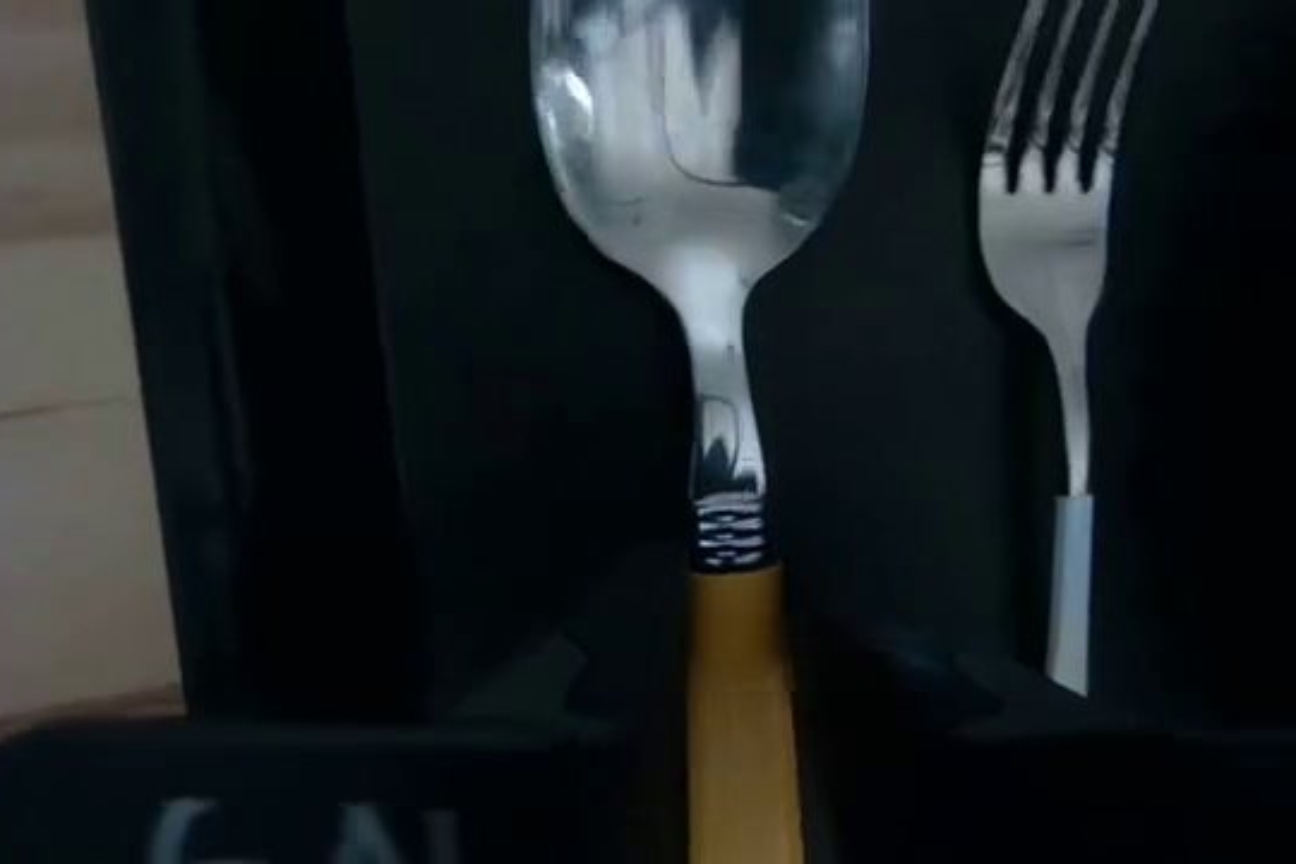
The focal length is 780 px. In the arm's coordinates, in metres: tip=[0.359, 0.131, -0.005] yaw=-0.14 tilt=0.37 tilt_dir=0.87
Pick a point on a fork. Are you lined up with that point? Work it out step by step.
Fork: pixel (1062, 289)
Spot straight below the gripper: (743, 575)
Error right in the picture: about 0.047 m
Error up in the picture: about 0.041 m
Picture right, in the arm's axes = (cos(yaw), sin(yaw)) = (cos(-0.14), sin(-0.14)) = (0.990, -0.140)
Picture up, in the arm's axes = (-sin(yaw), cos(yaw)) = (0.140, 0.990)
Move = error right * picture right + error up * picture up = 0.047 * (0.990, -0.140) + 0.041 * (0.140, 0.990) = (0.052, 0.034) m
Target = tip + move = (0.359, 0.131) + (0.052, 0.034) = (0.411, 0.165) m
Distance to move = sqrt(0.052^2 + 0.034^2) = 0.062 m
Lined up (within 0.02 m)? 0.062 >= 0.02, so no
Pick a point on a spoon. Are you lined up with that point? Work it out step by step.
Spoon: pixel (702, 145)
Spot straight below the gripper: (743, 575)
Error right in the picture: about -0.008 m
Error up in the picture: about 0.056 m
Picture right, in the arm's axes = (cos(yaw), sin(yaw)) = (cos(-0.14), sin(-0.14)) = (0.990, -0.140)
Picture up, in the arm's axes = (-sin(yaw), cos(yaw)) = (0.140, 0.990)
Move = error right * picture right + error up * picture up = -0.008 * (0.990, -0.140) + 0.056 * (0.140, 0.990) = (0.000, 0.057) m
Target = tip + move = (0.359, 0.131) + (0.000, 0.057) = (0.359, 0.188) m
Distance to move = sqrt(0.000^2 + 0.057^2) = 0.057 m
Lined up (within 0.02 m)? 0.057 >= 0.02, so no
